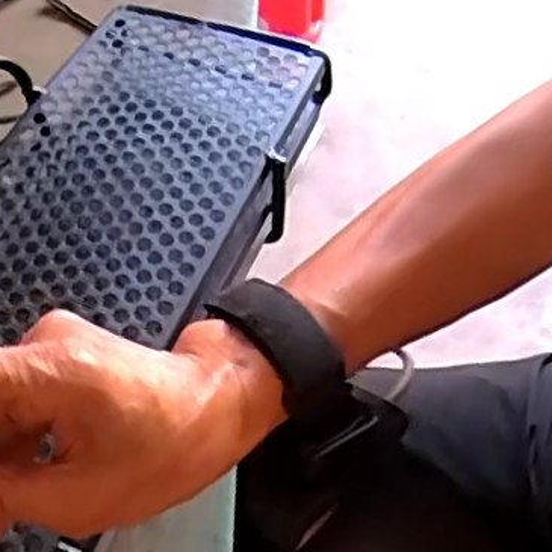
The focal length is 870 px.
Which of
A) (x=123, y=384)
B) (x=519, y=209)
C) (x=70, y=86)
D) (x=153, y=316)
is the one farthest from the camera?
(x=70, y=86)

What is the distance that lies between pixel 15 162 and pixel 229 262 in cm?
13.0

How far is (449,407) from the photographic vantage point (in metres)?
0.540

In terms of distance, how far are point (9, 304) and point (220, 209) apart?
0.115m

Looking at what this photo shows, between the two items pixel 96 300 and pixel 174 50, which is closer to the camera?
pixel 96 300

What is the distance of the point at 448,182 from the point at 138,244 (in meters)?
0.162

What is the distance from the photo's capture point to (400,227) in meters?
0.344

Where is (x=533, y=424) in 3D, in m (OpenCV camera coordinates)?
(0.144, 0.082, 0.515)

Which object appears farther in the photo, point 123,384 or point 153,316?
point 153,316

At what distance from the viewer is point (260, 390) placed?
0.316 metres

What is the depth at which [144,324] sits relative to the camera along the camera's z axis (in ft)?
1.341

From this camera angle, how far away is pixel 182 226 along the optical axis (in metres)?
0.439

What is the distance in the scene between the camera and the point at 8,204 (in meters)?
0.448

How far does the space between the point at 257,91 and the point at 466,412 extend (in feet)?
0.743

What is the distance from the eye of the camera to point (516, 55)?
6.323 feet

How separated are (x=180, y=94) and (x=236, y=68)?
38 millimetres

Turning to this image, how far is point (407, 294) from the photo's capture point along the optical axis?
0.339 m

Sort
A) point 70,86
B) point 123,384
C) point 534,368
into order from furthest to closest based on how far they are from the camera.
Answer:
point 534,368
point 70,86
point 123,384

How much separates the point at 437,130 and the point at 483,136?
1019 millimetres

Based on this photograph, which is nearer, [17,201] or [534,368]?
[17,201]

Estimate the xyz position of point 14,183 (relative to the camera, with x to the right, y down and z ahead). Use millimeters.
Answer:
(-140, -49, 453)

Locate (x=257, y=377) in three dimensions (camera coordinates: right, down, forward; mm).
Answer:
(-7, 36, 317)

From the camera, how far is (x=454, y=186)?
1.144 ft
